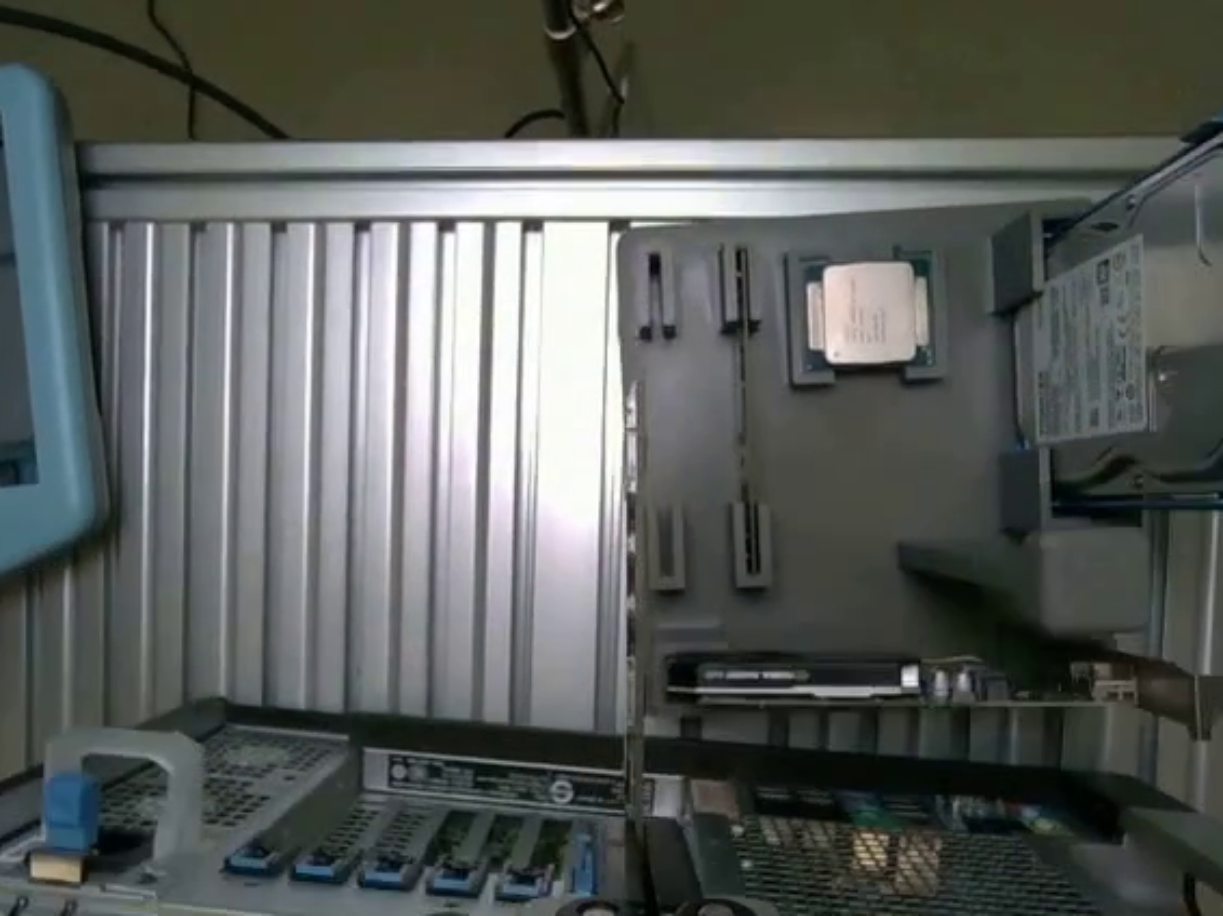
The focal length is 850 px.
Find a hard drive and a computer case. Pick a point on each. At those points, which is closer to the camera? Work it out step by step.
Hard drive: pixel (1137, 325), depth ≈ 26.5 cm
Computer case: pixel (247, 757), depth ≈ 34.4 cm
Depths: 26.5 < 34.4
Closer to the camera: hard drive
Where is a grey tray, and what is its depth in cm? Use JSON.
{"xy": [856, 519], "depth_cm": 36.3}
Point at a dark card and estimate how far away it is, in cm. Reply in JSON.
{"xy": [791, 679], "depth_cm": 29.9}
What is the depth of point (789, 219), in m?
0.368
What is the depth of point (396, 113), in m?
1.202
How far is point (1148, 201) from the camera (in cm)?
26.2
